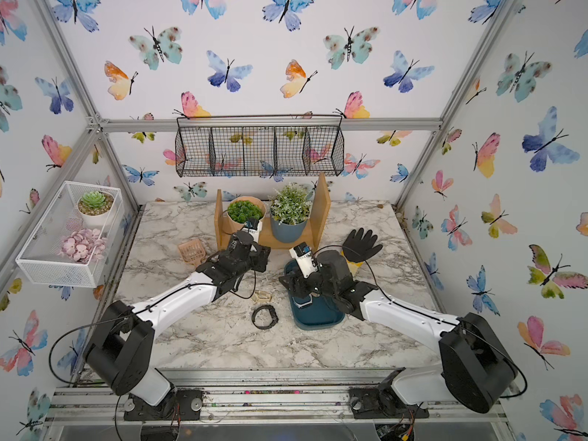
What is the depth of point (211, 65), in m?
0.83
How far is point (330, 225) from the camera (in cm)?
117.3
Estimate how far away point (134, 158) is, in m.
1.06
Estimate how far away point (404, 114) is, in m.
0.95
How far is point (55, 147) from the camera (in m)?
0.80
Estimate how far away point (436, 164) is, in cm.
105.0
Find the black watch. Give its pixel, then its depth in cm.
(275, 320), 86.8 cm
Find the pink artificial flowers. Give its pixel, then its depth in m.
(84, 245), 0.635 m
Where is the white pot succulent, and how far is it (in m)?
(93, 207), 0.726 m
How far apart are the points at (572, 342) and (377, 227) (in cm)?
63.8
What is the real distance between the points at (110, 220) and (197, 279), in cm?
33.9
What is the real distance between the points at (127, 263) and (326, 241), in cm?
77.8
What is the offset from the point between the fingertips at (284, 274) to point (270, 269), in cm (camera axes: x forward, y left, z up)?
16.2, 3.4, -0.6
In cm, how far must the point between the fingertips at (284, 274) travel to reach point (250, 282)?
18.2
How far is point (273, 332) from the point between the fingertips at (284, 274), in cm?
19.1
